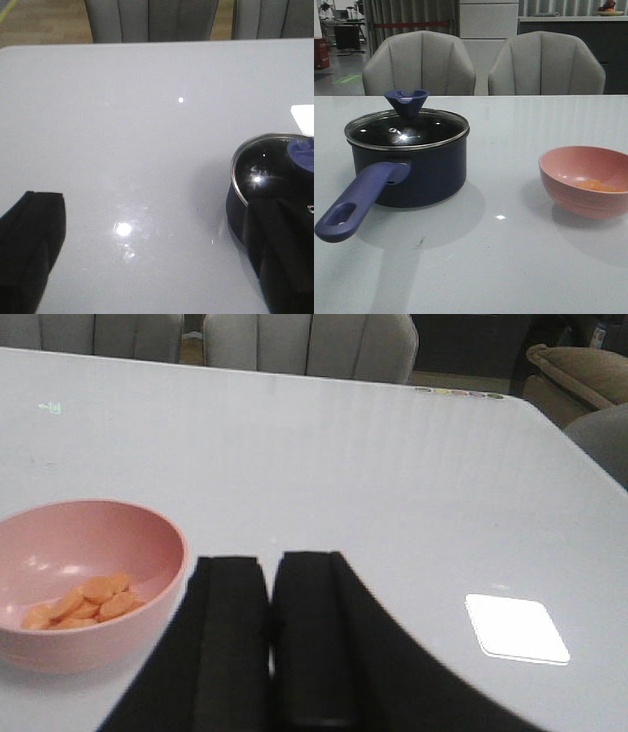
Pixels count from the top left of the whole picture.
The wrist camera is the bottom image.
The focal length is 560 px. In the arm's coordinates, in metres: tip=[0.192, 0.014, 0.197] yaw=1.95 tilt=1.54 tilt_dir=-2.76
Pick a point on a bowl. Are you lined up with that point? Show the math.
Bowl: pixel (68, 580)
Where the gripper would land if it went straight down: (271, 598)
Offset right in the image ~ -0.127 m
Offset up in the image ~ 0.220 m
Image right, in the arm's axes = (cos(yaw), sin(yaw)) = (cos(1.95), sin(1.95)) = (-0.370, 0.929)
Image up, in the arm's axes = (-sin(yaw), cos(yaw)) = (-0.929, -0.370)
Move = offset right * image right + offset up * image up = -0.127 * (-0.370, 0.929) + 0.220 * (-0.929, -0.370) = (-0.157, -0.199) m
New position = tip + move = (0.192, 0.014) + (-0.157, -0.199) = (0.035, -0.185) m
Distance to move = sqrt((-0.157)**2 + (-0.199)**2) = 0.253 m
Lined up (within 0.02 m)? 0.253 >= 0.02, so no
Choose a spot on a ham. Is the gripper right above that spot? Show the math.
Ham: pixel (82, 600)
Where the gripper would land if it went straight down: (271, 598)
Offset right in the image ~ -0.113 m
Offset up in the image ~ 0.204 m
Image right, in the arm's axes = (cos(yaw), sin(yaw)) = (cos(1.95), sin(1.95)) = (-0.370, 0.929)
Image up, in the arm's axes = (-sin(yaw), cos(yaw)) = (-0.929, -0.370)
Move = offset right * image right + offset up * image up = -0.113 * (-0.370, 0.929) + 0.204 * (-0.929, -0.370) = (-0.148, -0.180) m
New position = tip + move = (0.192, 0.014) + (-0.148, -0.180) = (0.044, -0.166) m
Distance to move = sqrt((-0.148)**2 + (-0.180)**2) = 0.233 m
Lined up (within 0.02 m)? 0.233 >= 0.02, so no
